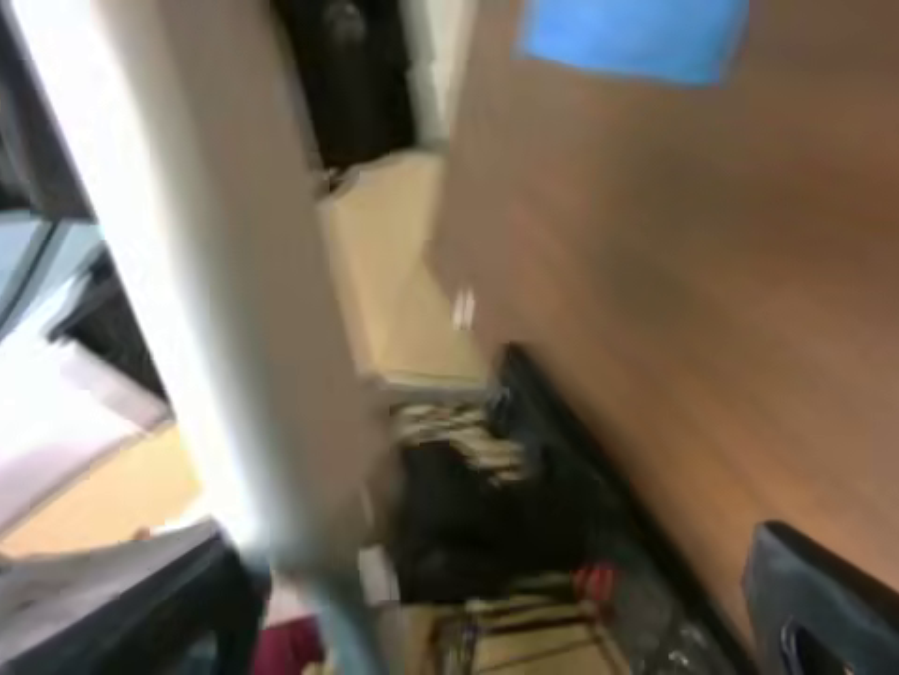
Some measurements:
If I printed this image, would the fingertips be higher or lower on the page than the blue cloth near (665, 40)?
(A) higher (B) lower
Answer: B
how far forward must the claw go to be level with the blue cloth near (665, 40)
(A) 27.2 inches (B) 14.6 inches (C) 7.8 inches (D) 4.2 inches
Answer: B
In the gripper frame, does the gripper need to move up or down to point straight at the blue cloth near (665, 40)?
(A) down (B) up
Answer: B
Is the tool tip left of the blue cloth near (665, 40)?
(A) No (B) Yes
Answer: B
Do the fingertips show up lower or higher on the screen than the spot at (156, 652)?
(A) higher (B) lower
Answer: A
